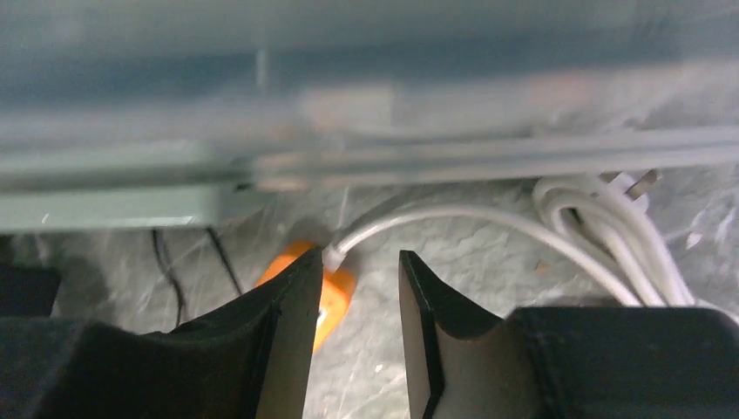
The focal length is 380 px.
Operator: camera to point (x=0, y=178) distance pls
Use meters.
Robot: The camera is 0.094 m from point (x=0, y=178).
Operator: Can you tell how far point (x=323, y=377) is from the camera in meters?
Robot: Roughly 0.246 m from the viewpoint.
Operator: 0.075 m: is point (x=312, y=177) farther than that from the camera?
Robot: Yes
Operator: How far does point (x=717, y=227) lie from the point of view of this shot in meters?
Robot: 0.214 m.
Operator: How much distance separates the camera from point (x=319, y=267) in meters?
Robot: Somewhere near 0.145 m.
